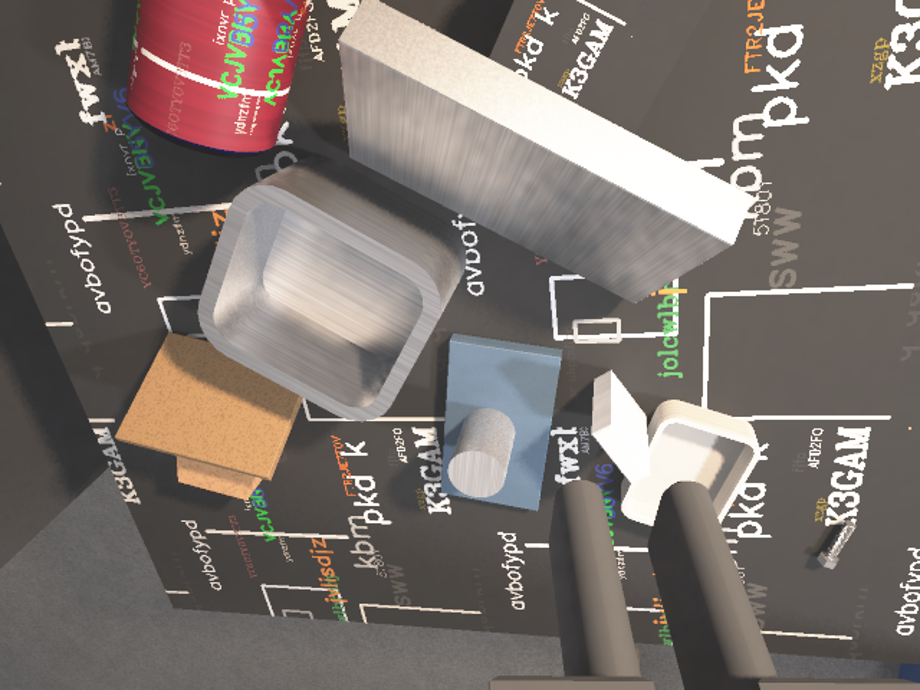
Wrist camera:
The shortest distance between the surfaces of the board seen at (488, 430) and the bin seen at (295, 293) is 11mm.
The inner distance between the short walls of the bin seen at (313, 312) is 90mm.
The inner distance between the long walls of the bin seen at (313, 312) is 80mm.
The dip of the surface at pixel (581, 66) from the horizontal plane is 0 degrees.
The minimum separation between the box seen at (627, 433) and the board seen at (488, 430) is 20mm.
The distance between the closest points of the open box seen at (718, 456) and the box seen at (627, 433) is 4mm.
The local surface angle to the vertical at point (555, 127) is 49 degrees.
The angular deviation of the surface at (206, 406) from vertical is 35 degrees.
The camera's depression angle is 60 degrees.
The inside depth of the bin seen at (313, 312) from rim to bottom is 53mm.
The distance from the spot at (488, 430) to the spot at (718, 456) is 130mm.
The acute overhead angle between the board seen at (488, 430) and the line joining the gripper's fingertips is 87 degrees.
